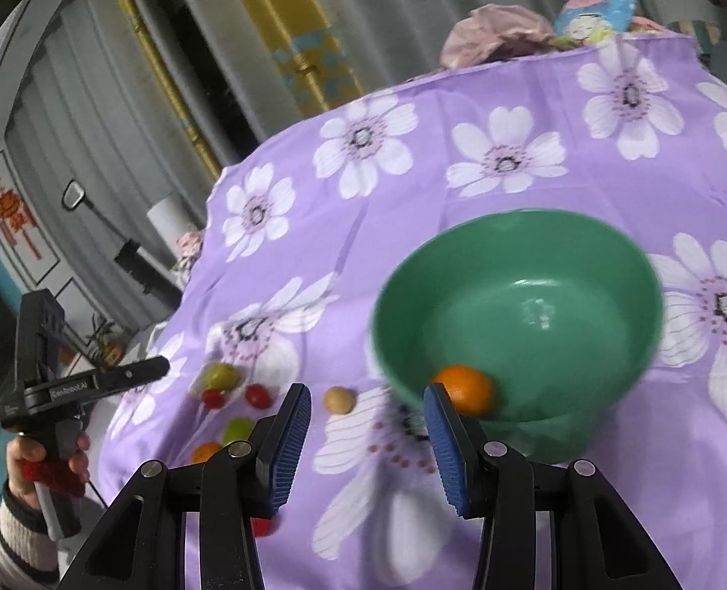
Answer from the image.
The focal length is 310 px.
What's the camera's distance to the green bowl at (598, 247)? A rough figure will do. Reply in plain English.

The camera is separated from the green bowl at (598, 247) by 193 millimetres.

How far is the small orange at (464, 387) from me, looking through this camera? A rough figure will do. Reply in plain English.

Seen from the camera, the small orange at (464, 387) lies at a depth of 180 millimetres.

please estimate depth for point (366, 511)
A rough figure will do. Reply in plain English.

Looking through the camera, point (366, 511) is about 150 millimetres away.

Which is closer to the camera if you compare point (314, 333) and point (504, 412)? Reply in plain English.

Of point (314, 333) and point (504, 412), the shallower in depth is point (504, 412).

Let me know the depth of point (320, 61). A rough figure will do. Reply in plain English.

The depth of point (320, 61) is 843 millimetres.

